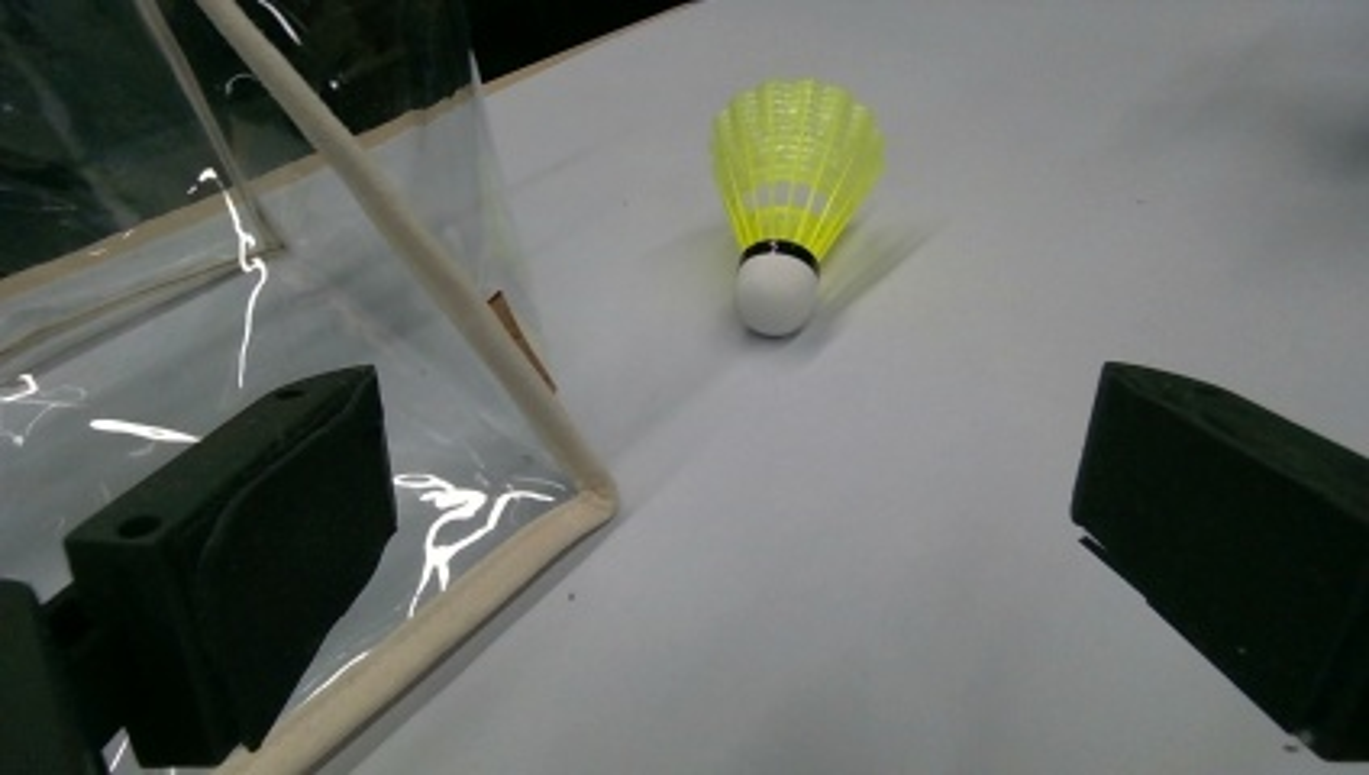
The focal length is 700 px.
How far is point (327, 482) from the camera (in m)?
0.075
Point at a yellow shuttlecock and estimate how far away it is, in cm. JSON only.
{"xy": [795, 134], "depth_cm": 23.1}
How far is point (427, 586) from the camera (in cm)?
17.1
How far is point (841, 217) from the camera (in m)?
0.240
